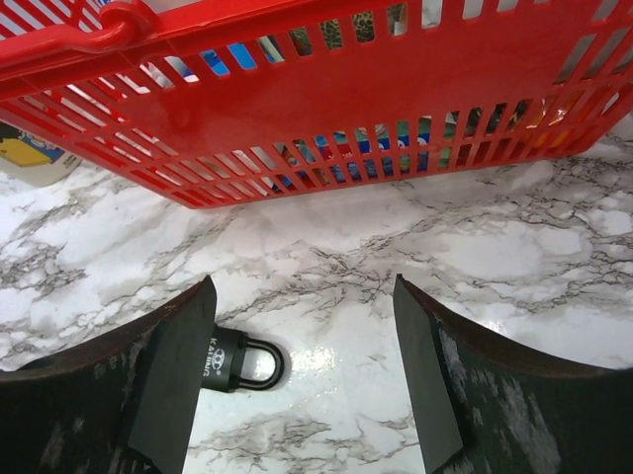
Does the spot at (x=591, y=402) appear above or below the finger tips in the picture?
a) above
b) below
b) below
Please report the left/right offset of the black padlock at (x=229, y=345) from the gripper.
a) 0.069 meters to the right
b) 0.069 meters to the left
b) 0.069 meters to the left
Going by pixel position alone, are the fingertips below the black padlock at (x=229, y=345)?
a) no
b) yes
a) no
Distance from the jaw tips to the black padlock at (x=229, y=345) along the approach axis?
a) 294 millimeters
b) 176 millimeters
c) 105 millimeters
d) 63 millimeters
d) 63 millimeters
